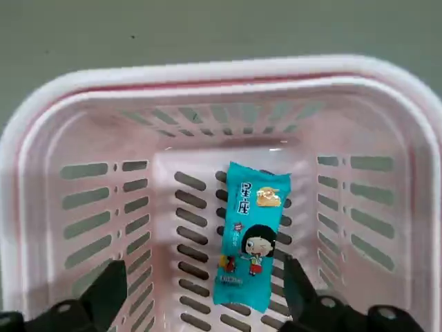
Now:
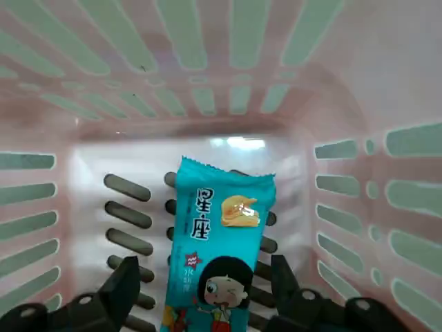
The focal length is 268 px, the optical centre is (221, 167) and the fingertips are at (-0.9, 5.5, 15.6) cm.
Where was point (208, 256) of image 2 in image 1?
[248, 224]
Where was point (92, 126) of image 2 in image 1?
[168, 141]
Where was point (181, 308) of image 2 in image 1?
[231, 256]
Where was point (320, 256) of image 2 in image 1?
[319, 227]
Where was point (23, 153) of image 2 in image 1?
[132, 161]
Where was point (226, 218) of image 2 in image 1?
[260, 201]
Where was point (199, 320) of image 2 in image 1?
[242, 264]
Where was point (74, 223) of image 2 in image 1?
[157, 204]
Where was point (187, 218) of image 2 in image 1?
[235, 200]
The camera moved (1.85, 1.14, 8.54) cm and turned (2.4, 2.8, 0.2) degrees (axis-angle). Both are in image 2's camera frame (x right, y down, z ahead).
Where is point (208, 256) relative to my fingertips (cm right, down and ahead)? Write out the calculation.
Match in image 1: (248, 224)
Lens distortion: small
With the camera's turn undone = (248, 224) rotated by (-2.4, -2.8, -0.2) degrees = (235, 236)
Parallax in x = 235 - 208 = 27 px
Pixels from centre = 235 - 221 = 14 px
Depth = (focal length × move right - pixels from centre × move ahead) / parallax = (268 × 1.85 - 14 × 8.54) / 27 = (495.8 - 119.56) / 27 = 376.24 / 27 = 13.9 cm
Right of the camera = (x - centre x) × depth / focal length = (208 - 221) × 13.9 / 268 = -0.7 cm
Down from the camera = (y - centre y) × depth / focal length = (256 - 167) × 13.9 / 268 = 4.6 cm
Offset = (right, down, depth) - fingertips = (-0.7, 4.6, 13.9) - (-0.9, 5.5, 15.6) = (0.2, -0.9, -1.7) cm
Is that point where the fingertips would close? maybe
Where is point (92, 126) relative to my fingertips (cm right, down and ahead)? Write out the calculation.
Match in image 1: (168, 141)
Lens distortion: small
With the camera's turn undone = (168, 141) rotated by (-2.4, -2.8, -0.2) degrees = (154, 152)
Parallax in x = 154 - 92 = 62 px
Pixels from centre = 154 - 221 = -67 px
Depth = (focal length × move right - pixels from centre × move ahead) / parallax = (268 × 1.85 - (-67) × 8.54) / 62 = (495.8 - (-572.18)) / 62 = 1067.98 / 62 = 17.2 cm
Right of the camera = (x - centre x) × depth / focal length = (92 - 221) × 17.2 / 268 = -8.3 cm
Down from the camera = (y - centre y) × depth / focal length = (126 - 167) × 17.2 / 268 = -2.6 cm
Offset = (right, down, depth) - fingertips = (-8.3, -2.6, 17.2) - (-0.9, 5.5, 15.6) = (-7.4, -8.1, 1.6) cm
Is that point where the fingertips would close? no
